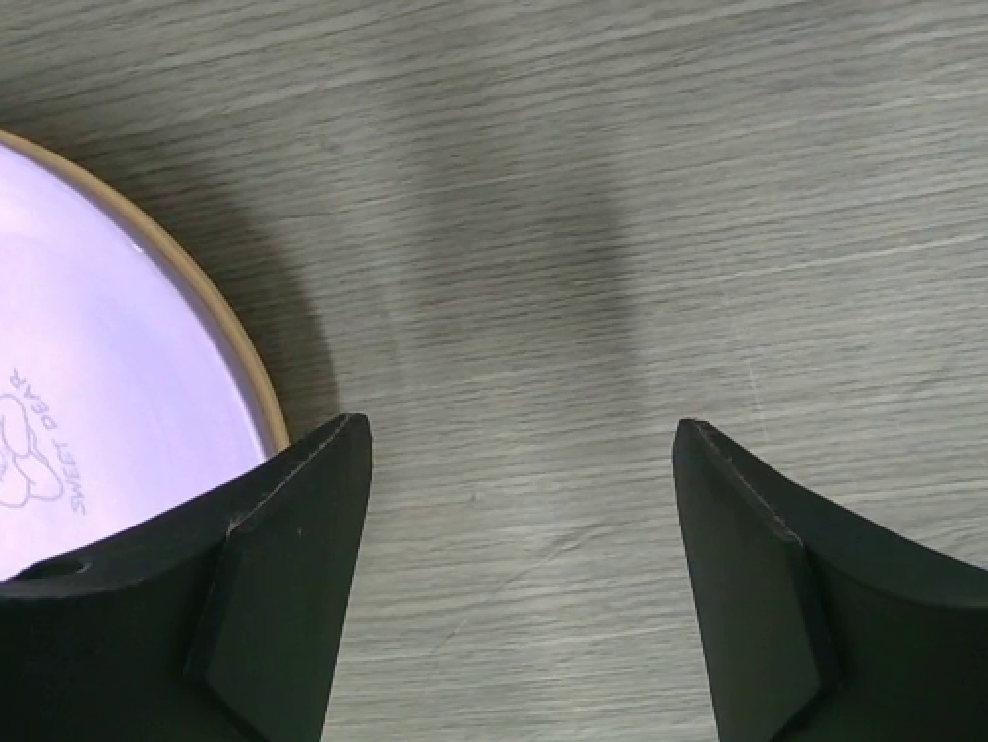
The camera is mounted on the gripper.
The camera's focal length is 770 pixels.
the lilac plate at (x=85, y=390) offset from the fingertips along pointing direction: 41 mm
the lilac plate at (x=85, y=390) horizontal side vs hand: left
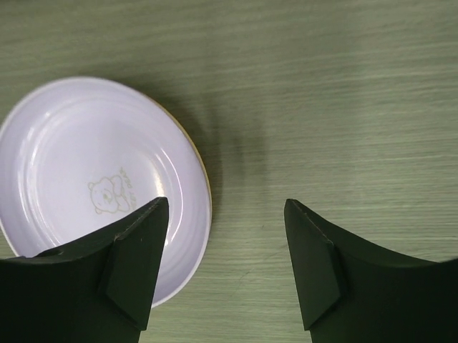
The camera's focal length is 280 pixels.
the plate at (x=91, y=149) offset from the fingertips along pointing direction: 84 mm
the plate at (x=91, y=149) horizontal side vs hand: left
